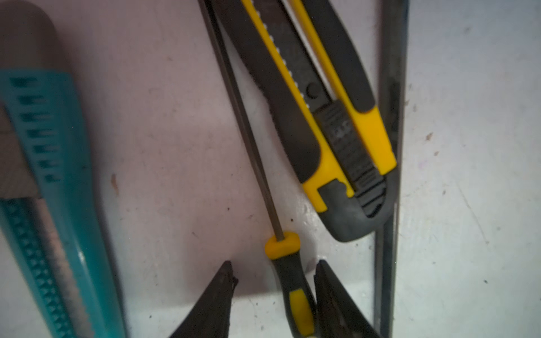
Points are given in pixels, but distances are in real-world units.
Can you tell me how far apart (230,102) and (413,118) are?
0.277 feet

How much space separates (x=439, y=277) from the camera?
0.362ft

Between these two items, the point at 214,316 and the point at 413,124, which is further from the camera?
the point at 413,124

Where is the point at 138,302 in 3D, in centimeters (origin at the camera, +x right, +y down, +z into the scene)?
(-6.9, 6.5, 9.7)

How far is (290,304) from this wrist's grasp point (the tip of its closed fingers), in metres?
0.015

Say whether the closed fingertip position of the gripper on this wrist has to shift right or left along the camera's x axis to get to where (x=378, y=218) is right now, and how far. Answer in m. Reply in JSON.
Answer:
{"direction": "right", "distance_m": 0.045}

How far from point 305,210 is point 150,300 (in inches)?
3.57

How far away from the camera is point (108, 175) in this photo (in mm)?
82

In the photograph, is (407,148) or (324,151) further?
(407,148)

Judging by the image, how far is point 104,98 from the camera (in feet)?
0.248

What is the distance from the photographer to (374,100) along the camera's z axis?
6.9 cm

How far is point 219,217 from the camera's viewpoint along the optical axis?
0.091 m

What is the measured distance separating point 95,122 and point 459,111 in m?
0.162

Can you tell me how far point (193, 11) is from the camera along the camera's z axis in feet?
0.236

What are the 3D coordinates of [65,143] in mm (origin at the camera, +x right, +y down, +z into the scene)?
(-74, -7, 67)

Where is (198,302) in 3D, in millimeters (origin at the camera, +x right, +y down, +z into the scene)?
(-26, 46, 68)

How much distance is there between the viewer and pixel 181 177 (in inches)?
3.35

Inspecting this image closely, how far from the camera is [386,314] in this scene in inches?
4.21

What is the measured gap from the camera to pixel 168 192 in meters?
0.086

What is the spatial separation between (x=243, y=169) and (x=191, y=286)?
0.064 metres

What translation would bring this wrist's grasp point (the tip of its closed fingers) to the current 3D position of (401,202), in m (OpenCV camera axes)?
(0.067, -0.034, 0.003)

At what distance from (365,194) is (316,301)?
0.188 feet

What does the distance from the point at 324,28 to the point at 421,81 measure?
5.5 cm

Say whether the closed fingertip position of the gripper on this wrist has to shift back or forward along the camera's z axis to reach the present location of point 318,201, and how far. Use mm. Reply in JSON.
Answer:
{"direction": "back", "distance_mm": 17}
